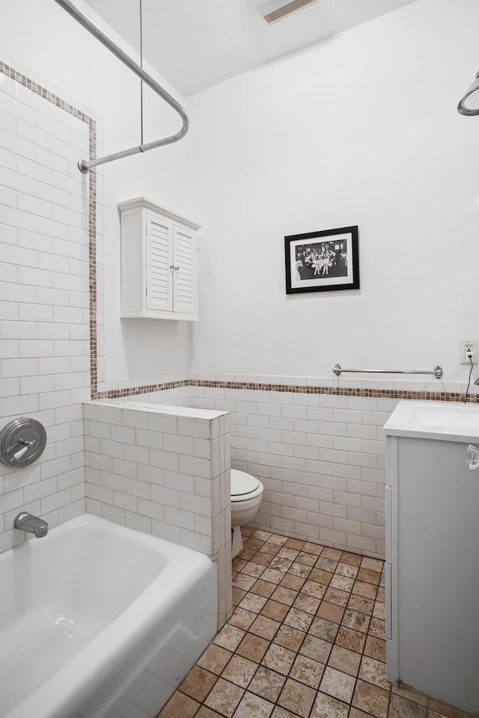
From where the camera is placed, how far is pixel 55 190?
1779 millimetres

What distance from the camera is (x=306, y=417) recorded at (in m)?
2.31

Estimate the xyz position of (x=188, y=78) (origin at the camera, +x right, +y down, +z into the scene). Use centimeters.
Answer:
(-36, -198, 258)

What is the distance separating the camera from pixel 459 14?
6.16 feet

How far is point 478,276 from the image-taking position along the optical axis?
1.87 metres

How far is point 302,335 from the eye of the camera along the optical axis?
92.3 inches

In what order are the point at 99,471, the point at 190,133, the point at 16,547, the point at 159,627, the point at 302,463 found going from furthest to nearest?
the point at 190,133, the point at 302,463, the point at 99,471, the point at 16,547, the point at 159,627

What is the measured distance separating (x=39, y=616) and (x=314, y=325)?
6.56ft

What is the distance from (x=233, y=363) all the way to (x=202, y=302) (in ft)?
1.72

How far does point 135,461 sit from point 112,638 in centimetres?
75

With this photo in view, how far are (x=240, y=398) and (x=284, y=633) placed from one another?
1344 millimetres

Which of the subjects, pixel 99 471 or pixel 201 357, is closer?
pixel 99 471

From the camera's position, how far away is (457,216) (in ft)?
6.24

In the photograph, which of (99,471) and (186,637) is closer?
(186,637)

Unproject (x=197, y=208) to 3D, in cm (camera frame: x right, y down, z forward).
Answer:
(-32, -113, 274)

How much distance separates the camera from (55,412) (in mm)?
1796

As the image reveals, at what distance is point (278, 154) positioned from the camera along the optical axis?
7.86 ft

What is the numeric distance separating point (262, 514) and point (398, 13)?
122 inches

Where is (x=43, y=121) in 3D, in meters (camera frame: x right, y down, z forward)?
(-0.92, -1.11, 1.72)

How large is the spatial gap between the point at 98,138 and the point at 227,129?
0.99 m

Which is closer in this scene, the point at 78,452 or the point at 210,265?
the point at 78,452

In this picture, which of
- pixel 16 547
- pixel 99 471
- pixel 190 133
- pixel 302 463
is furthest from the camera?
pixel 190 133

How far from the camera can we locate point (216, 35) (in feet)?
7.27
